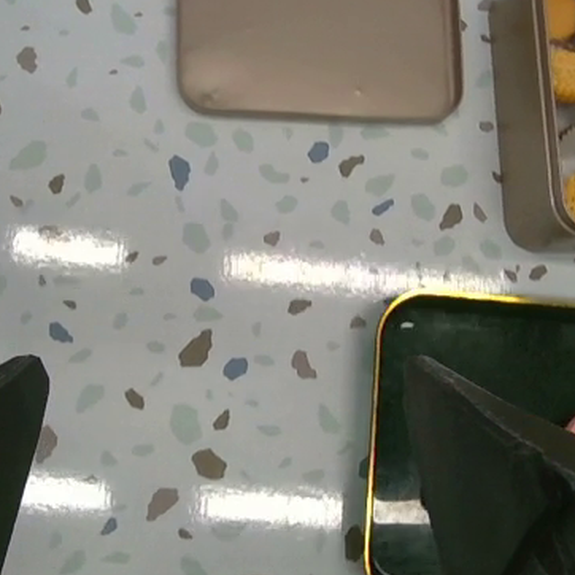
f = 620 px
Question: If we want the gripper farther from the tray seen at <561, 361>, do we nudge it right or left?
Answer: Left

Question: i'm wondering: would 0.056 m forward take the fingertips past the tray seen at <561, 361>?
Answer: No

